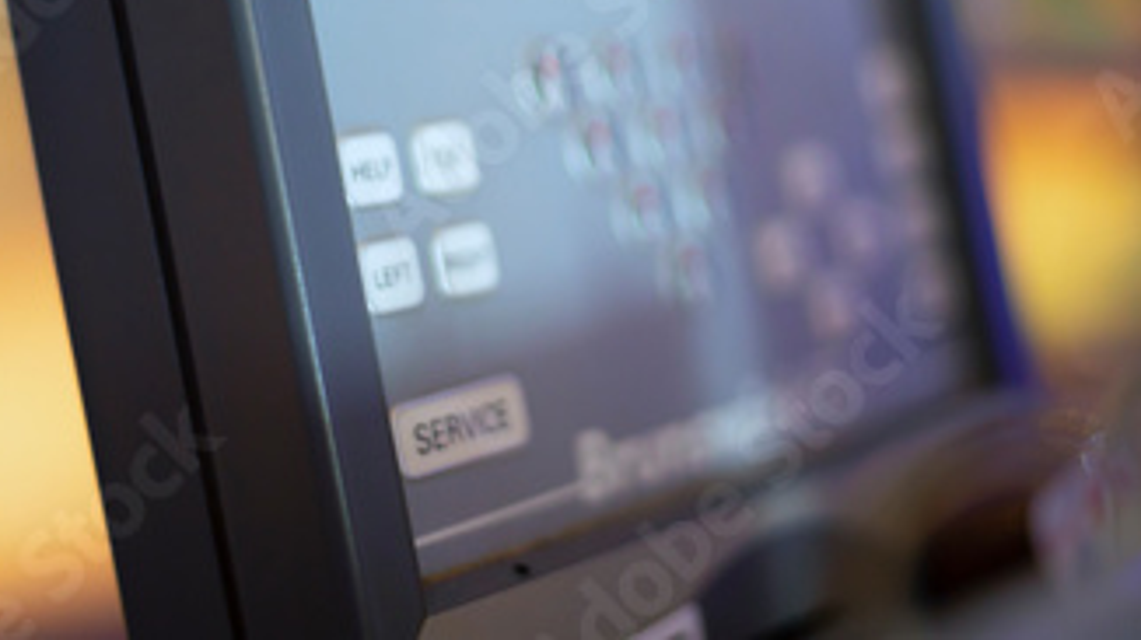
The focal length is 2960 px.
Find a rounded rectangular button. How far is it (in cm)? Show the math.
Position in the image: (460, 428)
Opposite edges: (397, 449), (526, 403)
Span in the image = √((526 - 397)² + (449 - 403)²) = 137 px
Physical span ≈ 3.3 cm
Depth = focal length × physical span / span in the image = 2960 × 3.3 / 137 = 71.3 cm
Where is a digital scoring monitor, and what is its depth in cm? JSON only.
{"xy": [607, 61], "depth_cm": 78.6}
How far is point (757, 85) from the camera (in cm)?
83.9
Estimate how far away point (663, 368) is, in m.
0.786
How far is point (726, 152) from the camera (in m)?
0.819
